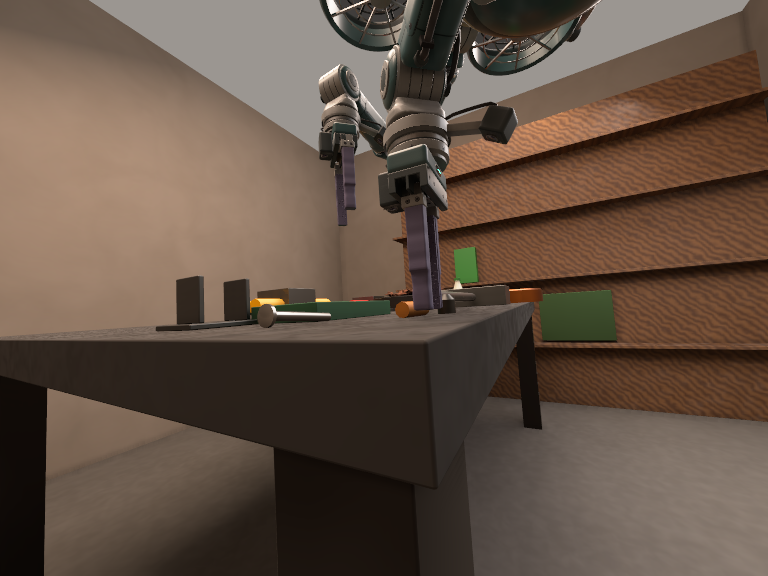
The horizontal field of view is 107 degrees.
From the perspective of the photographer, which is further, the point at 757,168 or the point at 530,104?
the point at 530,104

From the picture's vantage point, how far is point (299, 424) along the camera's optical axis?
149mm

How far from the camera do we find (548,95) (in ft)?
9.006

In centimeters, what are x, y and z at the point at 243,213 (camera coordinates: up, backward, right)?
(69.1, -264.3, -130.3)

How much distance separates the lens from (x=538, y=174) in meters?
2.250

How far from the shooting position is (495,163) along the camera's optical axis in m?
2.294

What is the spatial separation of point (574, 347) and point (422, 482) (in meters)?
2.329

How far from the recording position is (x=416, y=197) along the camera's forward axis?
26.6 centimetres

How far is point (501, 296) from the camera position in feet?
2.835

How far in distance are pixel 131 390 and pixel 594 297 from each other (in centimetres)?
247.5

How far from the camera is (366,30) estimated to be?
595mm

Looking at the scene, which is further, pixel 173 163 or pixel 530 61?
pixel 173 163

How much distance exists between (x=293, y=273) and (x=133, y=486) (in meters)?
2.075

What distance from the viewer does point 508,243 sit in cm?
234.1

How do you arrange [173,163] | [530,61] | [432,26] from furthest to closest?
[173,163] > [530,61] > [432,26]

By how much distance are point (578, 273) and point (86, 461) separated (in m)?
3.272

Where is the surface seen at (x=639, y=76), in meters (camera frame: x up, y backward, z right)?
(1.796, -2.421, 2.170)

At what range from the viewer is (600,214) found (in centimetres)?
205.1

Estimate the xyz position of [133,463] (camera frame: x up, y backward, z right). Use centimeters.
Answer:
(-99.6, -161.8, -142.2)

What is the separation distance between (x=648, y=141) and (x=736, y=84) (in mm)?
480

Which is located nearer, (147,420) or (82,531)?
(82,531)

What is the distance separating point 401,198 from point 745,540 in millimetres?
1544

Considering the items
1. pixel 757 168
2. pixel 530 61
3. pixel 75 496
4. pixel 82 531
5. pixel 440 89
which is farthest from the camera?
pixel 757 168
